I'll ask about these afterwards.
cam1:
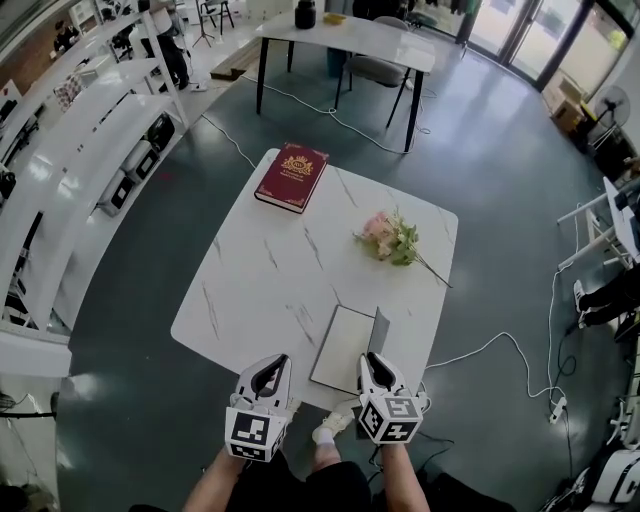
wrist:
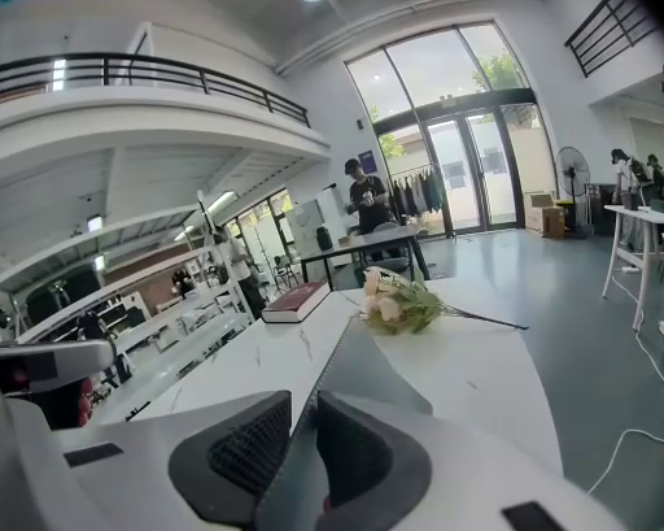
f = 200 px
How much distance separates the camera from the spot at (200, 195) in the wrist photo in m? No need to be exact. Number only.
1.7
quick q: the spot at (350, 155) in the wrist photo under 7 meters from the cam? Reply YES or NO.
YES
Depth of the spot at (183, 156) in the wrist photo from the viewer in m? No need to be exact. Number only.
2.2
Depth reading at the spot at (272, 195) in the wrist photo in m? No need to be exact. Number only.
5.2
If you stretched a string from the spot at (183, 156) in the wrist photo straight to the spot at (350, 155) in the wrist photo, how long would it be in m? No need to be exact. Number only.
3.2
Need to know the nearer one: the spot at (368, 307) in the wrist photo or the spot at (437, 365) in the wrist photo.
spot at (437, 365) in the wrist photo
